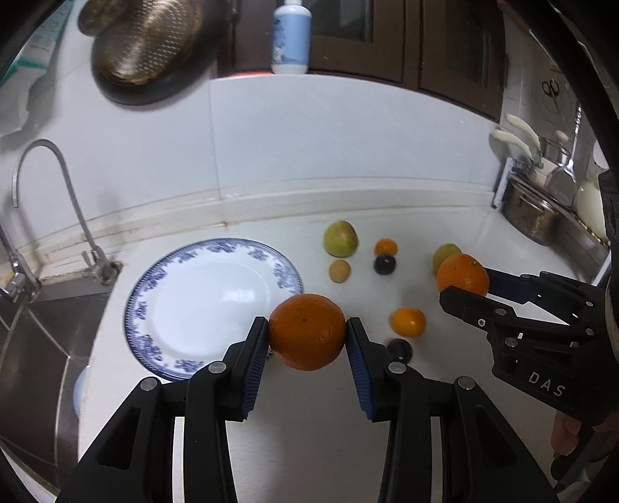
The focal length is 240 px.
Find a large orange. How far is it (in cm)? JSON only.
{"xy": [306, 331], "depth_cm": 10.2}
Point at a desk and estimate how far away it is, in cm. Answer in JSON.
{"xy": [302, 418], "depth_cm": 16.7}
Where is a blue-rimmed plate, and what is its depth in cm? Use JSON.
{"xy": [288, 276], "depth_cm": 28.1}
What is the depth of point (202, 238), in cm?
36.5
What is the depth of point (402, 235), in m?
0.384
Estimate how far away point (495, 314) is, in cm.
9.9
